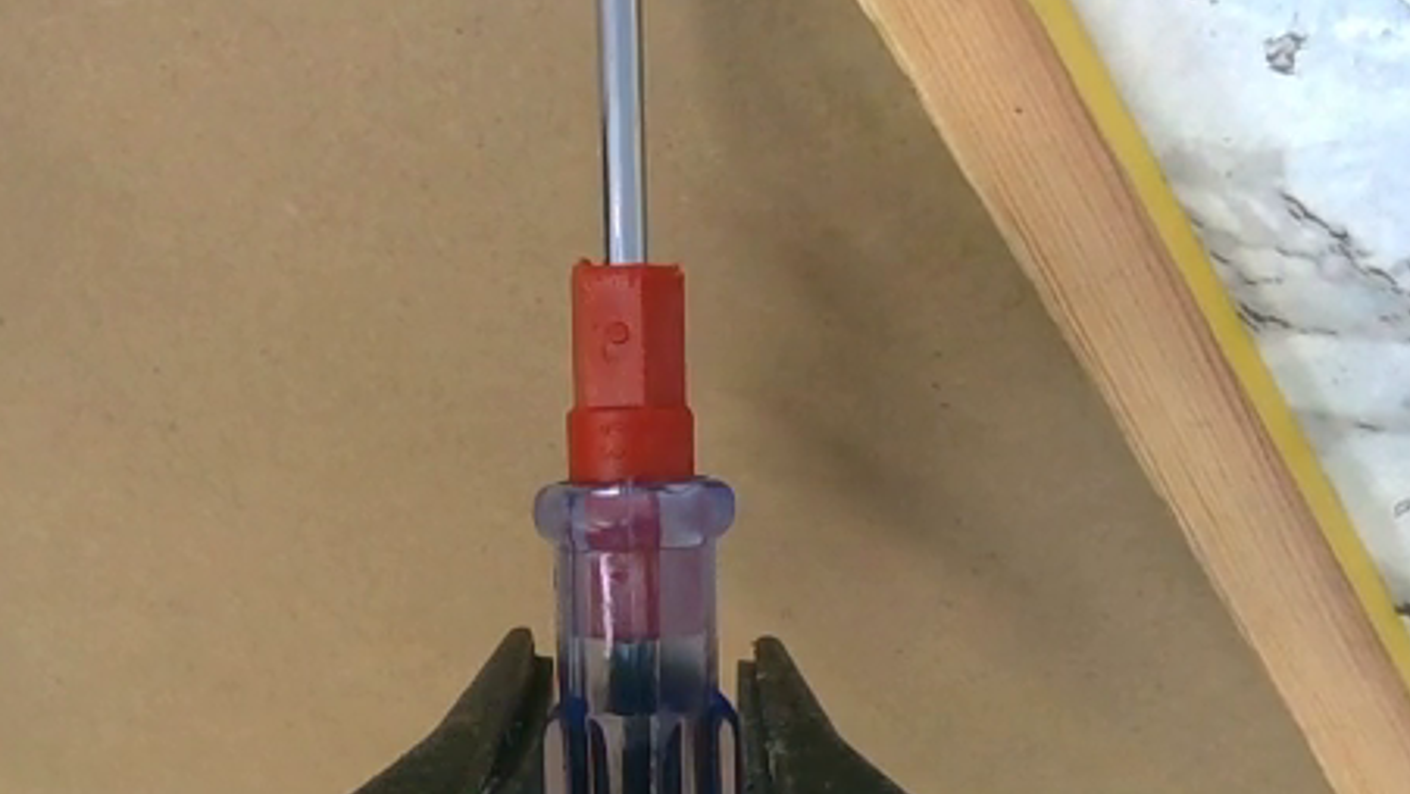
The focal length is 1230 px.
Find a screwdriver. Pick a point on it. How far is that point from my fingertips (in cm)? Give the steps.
Where the fingertips would meet: at (671, 657), depth ≈ 14.9 cm
Screwdriver: at (642, 786), depth ≈ 12.0 cm
Ahead = object depth − fingertip depth = 12.0 − 14.9 = -2.9 cm
Right of the fingertips ≈ -0.2 cm
Down from the fingertips ≈ 0.9 cm
Total distance = √(ahead² + right² + down²) = √((-2.9)² + (-0.2)² + 0.9²) = 3.0 cm
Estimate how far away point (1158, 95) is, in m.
0.14
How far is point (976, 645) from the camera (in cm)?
18.7
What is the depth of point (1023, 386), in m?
0.16
